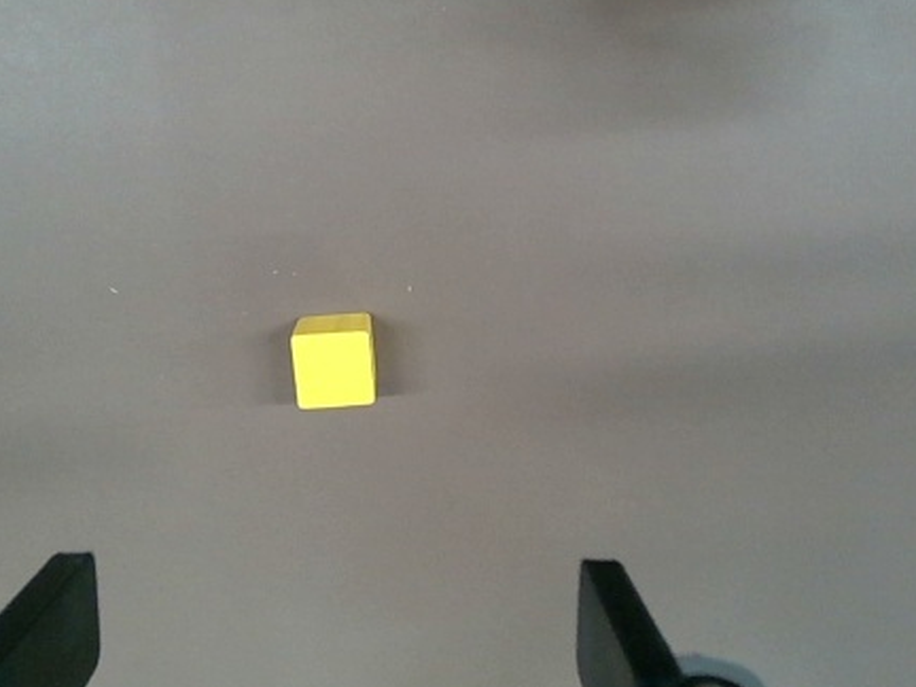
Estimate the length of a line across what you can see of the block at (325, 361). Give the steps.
Actual span ≈ 5.1 cm
Opposite edges: (293, 365), (375, 357)
Apparent span = √((375 - 293)² + (365 - 357)²) = 82 px
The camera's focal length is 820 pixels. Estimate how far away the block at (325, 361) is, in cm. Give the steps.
Distance = focal length · actual span / apparent span = 820 · 5.1 / 82 = 51.0 cm
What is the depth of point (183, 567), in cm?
59.9
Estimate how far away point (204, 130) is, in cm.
53.8
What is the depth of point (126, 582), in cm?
60.1
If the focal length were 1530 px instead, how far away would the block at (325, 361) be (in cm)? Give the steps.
Distance = focal length · actual span / apparent span = 1530 · 5.1 / 82 = 95.2 cm
